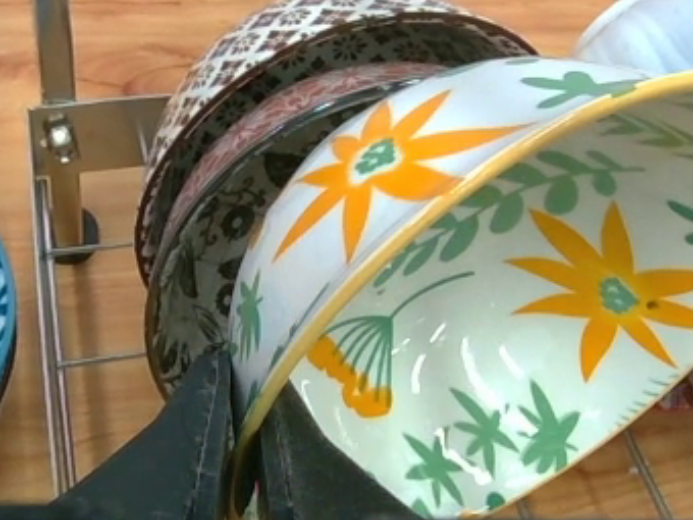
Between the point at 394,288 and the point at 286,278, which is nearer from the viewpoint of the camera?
the point at 286,278

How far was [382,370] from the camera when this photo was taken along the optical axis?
19.0cm

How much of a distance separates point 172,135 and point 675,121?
9.9cm

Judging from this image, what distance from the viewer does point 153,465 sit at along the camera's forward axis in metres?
0.09

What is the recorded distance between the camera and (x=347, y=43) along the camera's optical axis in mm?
171

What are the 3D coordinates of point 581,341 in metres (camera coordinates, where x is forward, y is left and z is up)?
(0.193, -0.054, -0.019)

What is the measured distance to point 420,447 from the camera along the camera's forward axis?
0.19 metres

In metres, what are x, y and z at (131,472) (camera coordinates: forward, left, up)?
(0.089, 0.025, -0.025)

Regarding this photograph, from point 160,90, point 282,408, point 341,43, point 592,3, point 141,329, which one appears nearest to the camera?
point 282,408

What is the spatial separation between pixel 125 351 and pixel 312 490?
195mm

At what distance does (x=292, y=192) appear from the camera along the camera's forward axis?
0.13 meters

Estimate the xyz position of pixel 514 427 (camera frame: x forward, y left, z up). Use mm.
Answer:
(195, -40, -40)

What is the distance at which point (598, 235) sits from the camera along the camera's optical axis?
18.3cm

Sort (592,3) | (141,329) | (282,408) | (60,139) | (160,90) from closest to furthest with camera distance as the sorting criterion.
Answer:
1. (282,408)
2. (60,139)
3. (141,329)
4. (160,90)
5. (592,3)

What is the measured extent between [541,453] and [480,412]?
0.02 meters

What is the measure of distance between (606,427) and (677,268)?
0.04 m

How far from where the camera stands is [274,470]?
3.69 inches

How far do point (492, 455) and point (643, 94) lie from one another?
0.11 meters

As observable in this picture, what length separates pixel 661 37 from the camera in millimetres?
213

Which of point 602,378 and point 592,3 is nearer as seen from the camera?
point 602,378

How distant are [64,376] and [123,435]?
0.03 meters

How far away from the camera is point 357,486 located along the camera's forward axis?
9.0cm

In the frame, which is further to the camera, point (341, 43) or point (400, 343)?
point (400, 343)
